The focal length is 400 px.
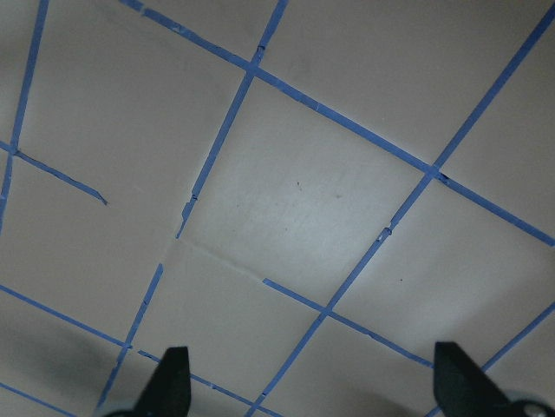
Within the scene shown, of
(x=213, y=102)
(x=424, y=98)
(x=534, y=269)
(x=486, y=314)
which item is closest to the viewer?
(x=424, y=98)

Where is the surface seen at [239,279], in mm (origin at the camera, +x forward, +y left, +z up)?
(579, 57, -101)

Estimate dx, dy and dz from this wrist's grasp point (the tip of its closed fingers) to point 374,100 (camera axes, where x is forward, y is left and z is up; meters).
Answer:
(0.291, -0.094, 0.178)

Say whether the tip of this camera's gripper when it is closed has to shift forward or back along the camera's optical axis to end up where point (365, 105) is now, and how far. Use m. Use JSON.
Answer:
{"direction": "forward", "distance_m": 0.294}

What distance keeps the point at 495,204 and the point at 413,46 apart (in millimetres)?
214

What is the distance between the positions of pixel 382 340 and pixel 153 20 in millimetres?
518

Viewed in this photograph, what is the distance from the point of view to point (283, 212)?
52.5 cm

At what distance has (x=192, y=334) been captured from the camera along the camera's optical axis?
0.64m

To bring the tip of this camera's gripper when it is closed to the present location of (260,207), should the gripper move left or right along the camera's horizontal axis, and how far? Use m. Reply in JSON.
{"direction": "left", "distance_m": 0.036}

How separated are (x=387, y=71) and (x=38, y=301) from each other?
622 millimetres

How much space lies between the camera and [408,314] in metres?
0.57

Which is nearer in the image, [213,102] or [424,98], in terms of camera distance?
[424,98]

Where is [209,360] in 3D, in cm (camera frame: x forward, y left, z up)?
(65.8, 11.4, -24.8)

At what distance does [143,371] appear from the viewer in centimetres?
68.7

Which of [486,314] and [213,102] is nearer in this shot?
[213,102]

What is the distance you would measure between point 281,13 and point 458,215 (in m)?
0.31

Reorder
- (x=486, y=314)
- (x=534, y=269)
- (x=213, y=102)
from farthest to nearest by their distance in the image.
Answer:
(x=486, y=314) > (x=534, y=269) > (x=213, y=102)

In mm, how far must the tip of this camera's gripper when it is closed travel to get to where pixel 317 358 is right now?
501

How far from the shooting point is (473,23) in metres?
0.41

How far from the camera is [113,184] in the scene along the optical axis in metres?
0.54

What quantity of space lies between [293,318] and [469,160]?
32.3 centimetres

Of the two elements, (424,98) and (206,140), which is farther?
(206,140)

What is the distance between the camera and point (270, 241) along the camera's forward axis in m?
0.55

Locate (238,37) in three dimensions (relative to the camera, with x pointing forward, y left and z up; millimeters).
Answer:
(439, 45, 186)

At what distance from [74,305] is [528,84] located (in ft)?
2.26

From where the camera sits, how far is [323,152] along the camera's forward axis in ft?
1.59

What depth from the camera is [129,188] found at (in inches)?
21.11
